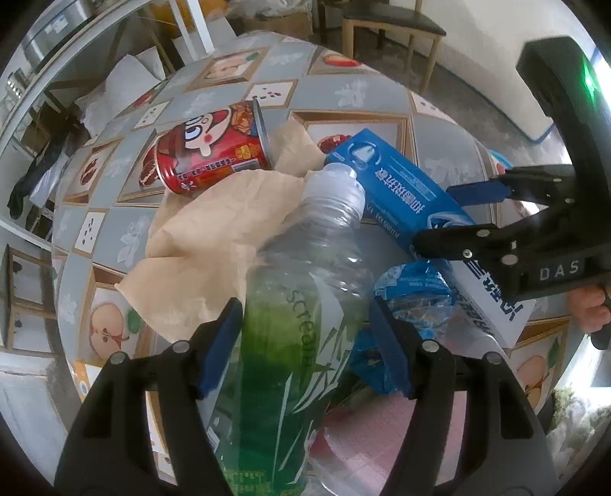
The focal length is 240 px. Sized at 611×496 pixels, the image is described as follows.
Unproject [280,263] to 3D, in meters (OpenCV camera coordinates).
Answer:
(-0.012, 0.010, 0.108)

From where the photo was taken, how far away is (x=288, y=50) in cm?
29.5

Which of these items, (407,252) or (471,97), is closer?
(407,252)

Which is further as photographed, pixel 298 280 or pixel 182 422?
pixel 298 280

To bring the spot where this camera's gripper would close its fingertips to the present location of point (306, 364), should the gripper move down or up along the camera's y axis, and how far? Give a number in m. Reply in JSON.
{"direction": "down", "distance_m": 0.019}

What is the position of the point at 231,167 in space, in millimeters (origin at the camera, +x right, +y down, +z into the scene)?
(-57, -57, 165)

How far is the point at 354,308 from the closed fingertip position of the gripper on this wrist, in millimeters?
31

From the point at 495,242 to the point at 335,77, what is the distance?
11.03 inches

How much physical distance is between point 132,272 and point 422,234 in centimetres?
19.0

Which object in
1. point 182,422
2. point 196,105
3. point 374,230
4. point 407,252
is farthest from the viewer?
point 196,105

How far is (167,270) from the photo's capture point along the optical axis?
0.145 meters

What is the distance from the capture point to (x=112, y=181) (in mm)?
235

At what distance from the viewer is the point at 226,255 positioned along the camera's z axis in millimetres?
150

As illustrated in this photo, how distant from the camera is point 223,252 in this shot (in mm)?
152

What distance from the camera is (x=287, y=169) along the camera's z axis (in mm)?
203

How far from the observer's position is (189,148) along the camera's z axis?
0.491ft

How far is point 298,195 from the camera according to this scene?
0.500ft

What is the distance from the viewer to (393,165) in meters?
0.158

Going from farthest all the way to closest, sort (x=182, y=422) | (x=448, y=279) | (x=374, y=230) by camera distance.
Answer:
(x=374, y=230)
(x=448, y=279)
(x=182, y=422)

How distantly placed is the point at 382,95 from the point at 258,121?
0.564ft

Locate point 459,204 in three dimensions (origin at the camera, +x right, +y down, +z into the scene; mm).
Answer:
(130, -33, 166)

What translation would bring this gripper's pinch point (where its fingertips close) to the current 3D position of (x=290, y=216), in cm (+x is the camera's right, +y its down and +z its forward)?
(-0.9, -5.1, 0.8)

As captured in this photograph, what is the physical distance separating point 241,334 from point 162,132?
29.8 cm

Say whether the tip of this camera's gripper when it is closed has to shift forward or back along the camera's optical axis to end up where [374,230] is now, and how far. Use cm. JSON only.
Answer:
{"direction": "forward", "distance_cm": 4.7}

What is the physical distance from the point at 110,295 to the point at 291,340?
21.5 centimetres

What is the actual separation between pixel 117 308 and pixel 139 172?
0.545 feet
